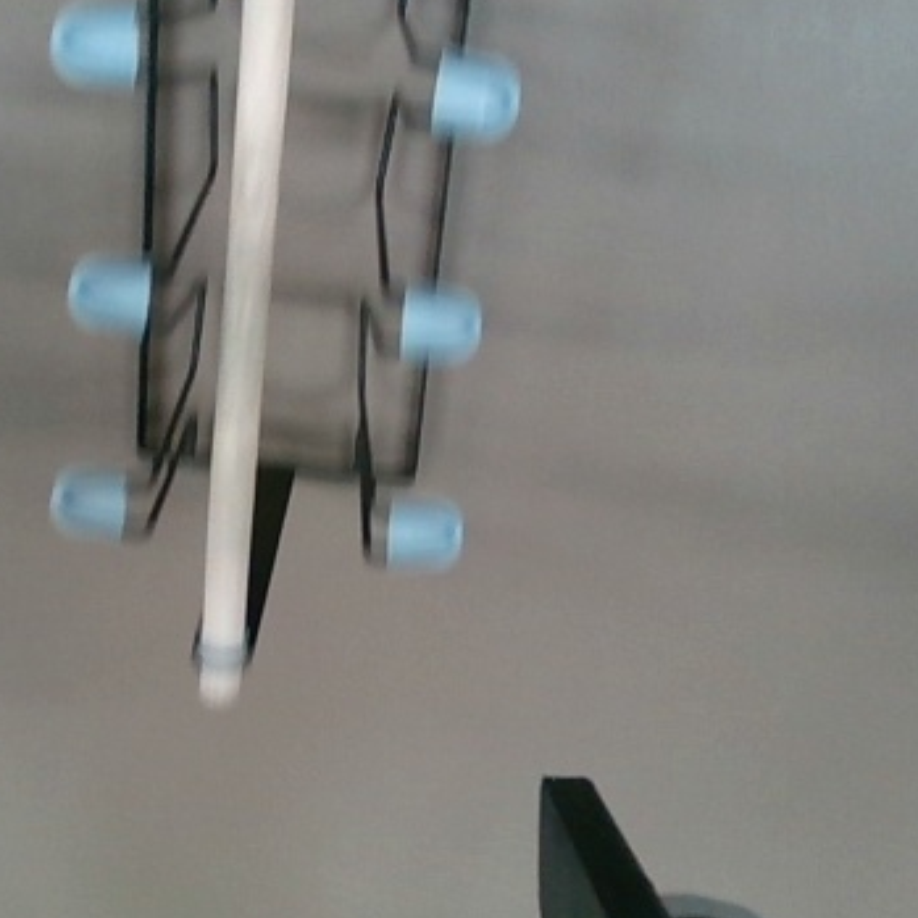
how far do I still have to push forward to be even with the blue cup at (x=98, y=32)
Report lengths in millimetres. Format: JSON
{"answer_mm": 132}
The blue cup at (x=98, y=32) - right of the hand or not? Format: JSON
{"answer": false}
